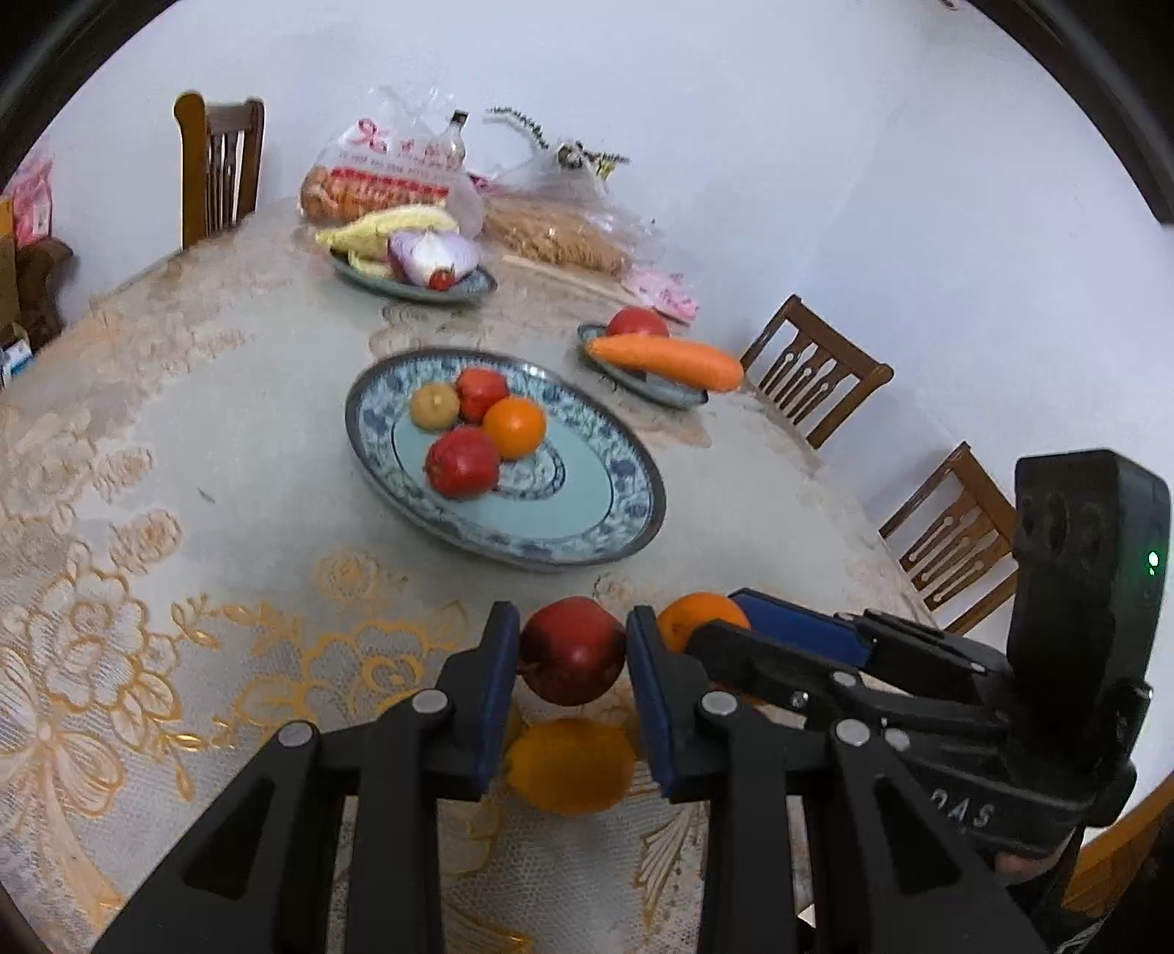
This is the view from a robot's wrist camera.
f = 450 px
If the small yellowish round fruit near (x=434, y=405) slides left in the image, does the sideways gap between it and the carrot near (x=690, y=362) get smaller?
=> no
Rebuilding this photo as paper cutout layers, should the carrot near (x=690, y=362) be placed in front of the small yellowish round fruit near (x=434, y=405)?
=> no
